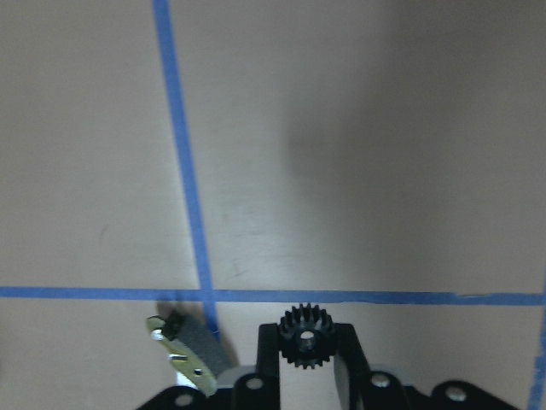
Q1. Looking at the picture, what's the actual width of the small black bearing gear at (308,343)?
A. 8.1 centimetres
B. 2.0 centimetres
C. 4.1 centimetres
D. 16.2 centimetres
A1. B

